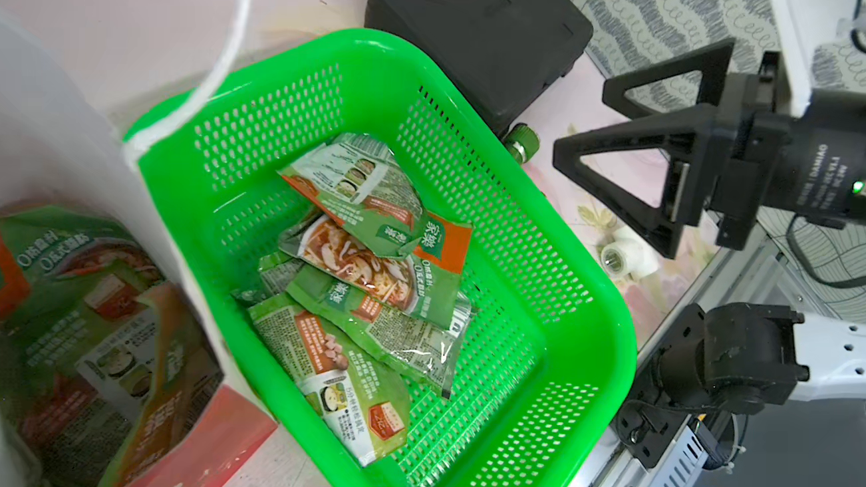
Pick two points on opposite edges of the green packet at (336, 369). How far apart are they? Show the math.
Real size: about 13.5 cm
Edge pixels: (275, 296), (401, 446)
Size in the image = sqrt((401 - 275)^2 + (446 - 296)^2) = 196 px
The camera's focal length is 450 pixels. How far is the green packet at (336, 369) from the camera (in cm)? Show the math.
Depth = focal length * real size / size in the image = 450 * 13.5 / 196 = 31.0 cm
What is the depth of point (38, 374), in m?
0.266
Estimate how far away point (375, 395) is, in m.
0.326
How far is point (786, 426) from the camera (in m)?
0.559
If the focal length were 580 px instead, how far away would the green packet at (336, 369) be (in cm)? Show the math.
Depth = focal length * real size / size in the image = 580 * 13.5 / 196 = 39.9 cm
